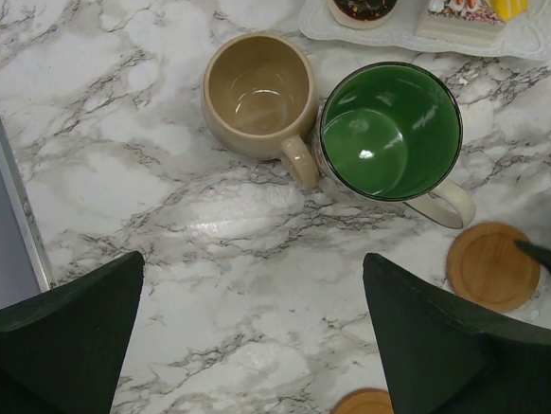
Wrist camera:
Q: For point (378,3) and point (82,282), which is farther from the camera?
A: point (378,3)
Q: Which is closer: point (453,158), point (26,337)?
A: point (26,337)
Q: What's the range from the camera to point (433,396)?
A: 0.087 m
Q: Report the point-to-point distance between point (82,282) and point (26,337).
A: 0.033 m
Q: In this picture, how far from the camera is point (482,70)?
A: 0.379 m
Q: Measure the straight-line distance from point (482,70) to point (453,158).
A: 0.175 m
Q: What depth does the camera see point (101,21) at?
A: 0.384 m
